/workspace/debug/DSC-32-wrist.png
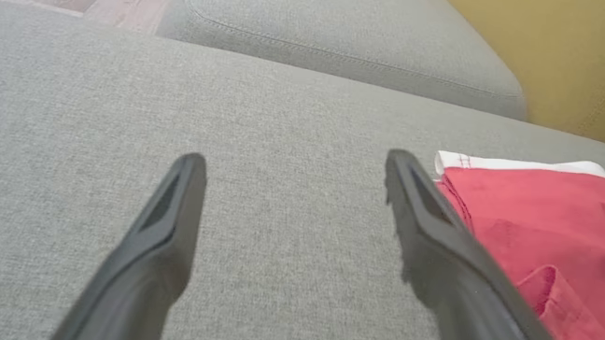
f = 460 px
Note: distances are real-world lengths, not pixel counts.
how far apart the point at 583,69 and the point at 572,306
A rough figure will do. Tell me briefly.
Straight line: 0.58 metres.

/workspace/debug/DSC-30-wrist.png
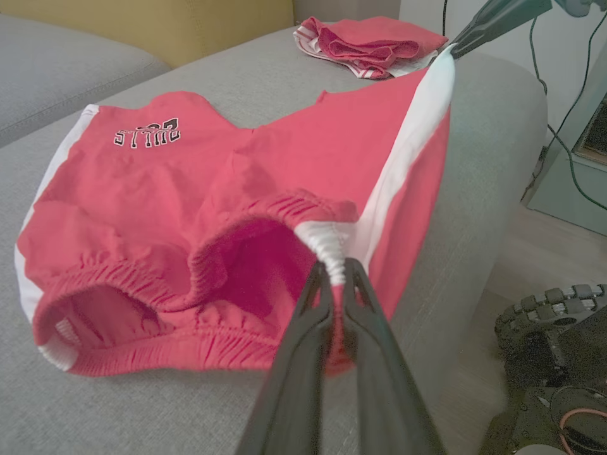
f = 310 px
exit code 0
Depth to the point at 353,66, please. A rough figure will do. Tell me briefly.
Looks like 0.42 metres.

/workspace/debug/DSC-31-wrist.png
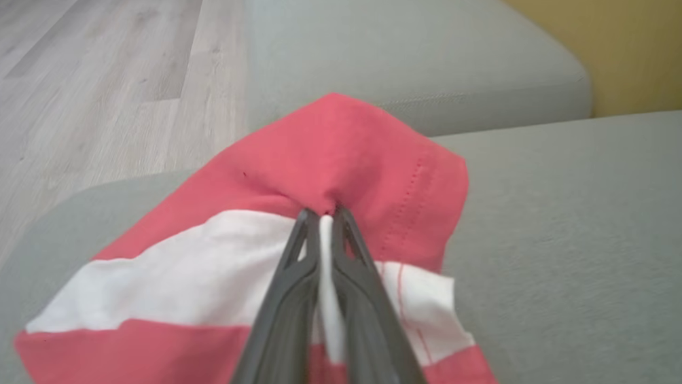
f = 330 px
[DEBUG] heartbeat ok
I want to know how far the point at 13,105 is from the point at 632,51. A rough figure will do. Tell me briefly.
Just about 1.67 metres.

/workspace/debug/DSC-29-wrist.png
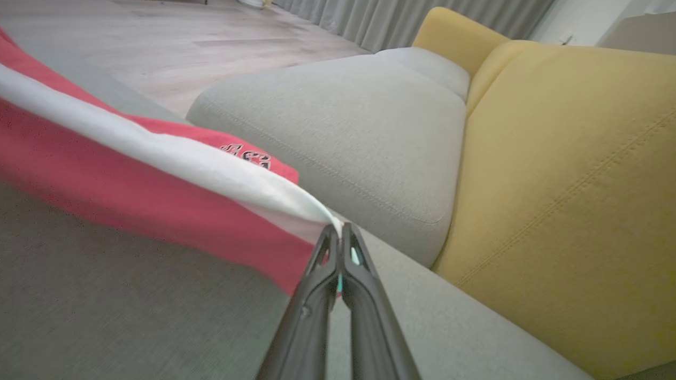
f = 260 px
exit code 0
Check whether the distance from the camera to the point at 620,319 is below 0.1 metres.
no

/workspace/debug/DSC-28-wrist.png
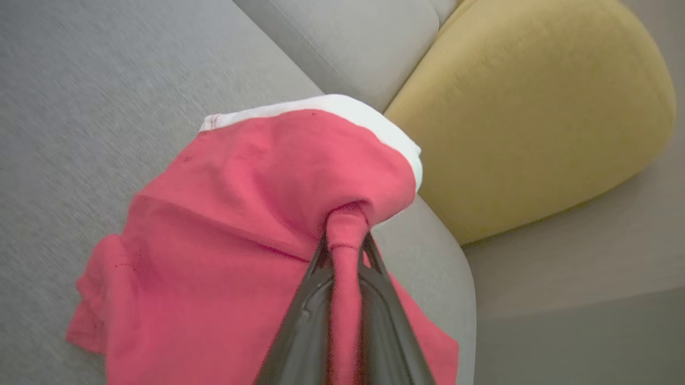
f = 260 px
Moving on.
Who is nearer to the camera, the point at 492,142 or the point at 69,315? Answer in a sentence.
I'd say the point at 69,315.

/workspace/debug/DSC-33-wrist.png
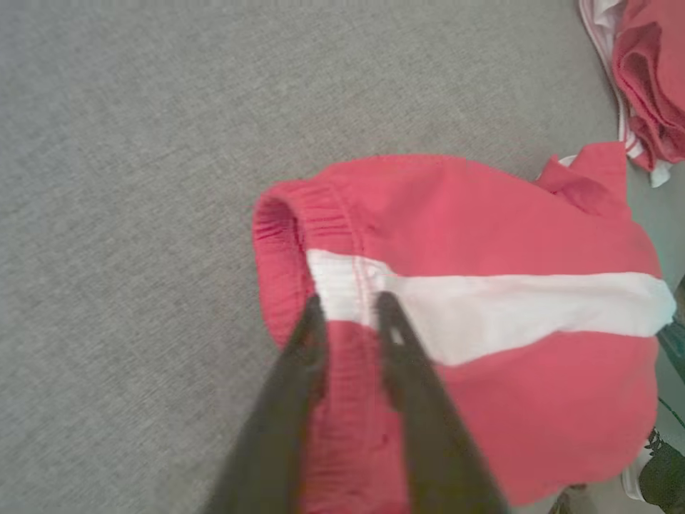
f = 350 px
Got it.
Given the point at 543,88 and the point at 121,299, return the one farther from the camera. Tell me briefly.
Farther: the point at 543,88

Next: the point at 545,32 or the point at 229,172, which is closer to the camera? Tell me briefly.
Closer: the point at 229,172

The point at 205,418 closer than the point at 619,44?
yes

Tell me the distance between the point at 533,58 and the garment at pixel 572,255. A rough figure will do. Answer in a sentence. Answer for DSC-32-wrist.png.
My estimate is 0.63 metres.

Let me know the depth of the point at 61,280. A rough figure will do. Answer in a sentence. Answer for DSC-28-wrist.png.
That's 0.13 metres.

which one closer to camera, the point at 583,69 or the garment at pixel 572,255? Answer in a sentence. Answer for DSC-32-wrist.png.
The nearer one is the garment at pixel 572,255.

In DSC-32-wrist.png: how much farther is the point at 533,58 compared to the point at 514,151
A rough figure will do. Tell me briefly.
Looks like 0.34 metres.

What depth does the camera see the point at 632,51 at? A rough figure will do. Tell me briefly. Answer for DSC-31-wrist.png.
Looks like 0.52 metres.

